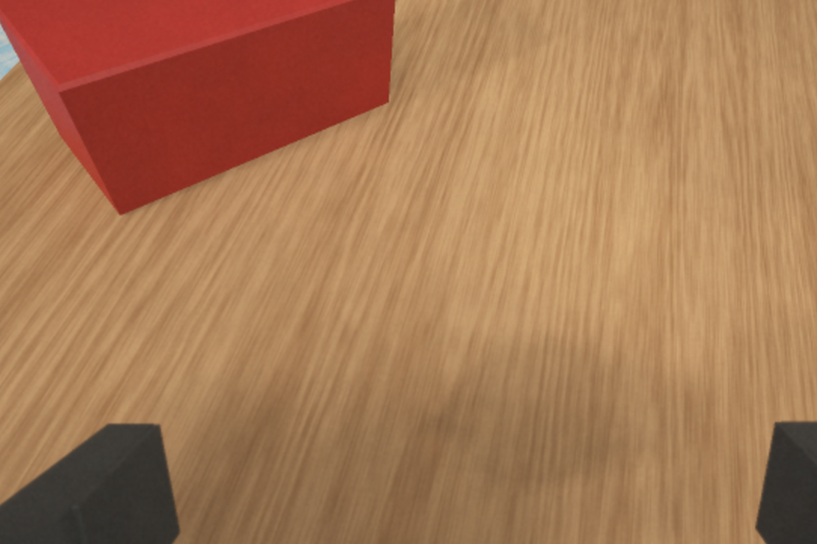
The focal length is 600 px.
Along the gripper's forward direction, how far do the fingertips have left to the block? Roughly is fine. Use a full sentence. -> The block lies ahead of the gripper tips, along the gripper axis, by 0.08 m.
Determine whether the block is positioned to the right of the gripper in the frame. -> no
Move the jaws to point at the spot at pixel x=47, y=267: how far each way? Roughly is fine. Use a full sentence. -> The gripper is lined up with the spot at pixel x=47, y=267 once it moves 0.11 m to the left and 0.02 m up.
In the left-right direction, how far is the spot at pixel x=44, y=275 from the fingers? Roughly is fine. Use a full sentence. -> With respect to the gripper tips, the lateral displacement of the spot at pixel x=44, y=275 is 0.11 m to the left.
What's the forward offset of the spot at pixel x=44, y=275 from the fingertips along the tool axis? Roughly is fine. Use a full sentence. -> The spot at pixel x=44, y=275 lies ahead of the gripper tips, along the gripper axis, by 0.07 m.
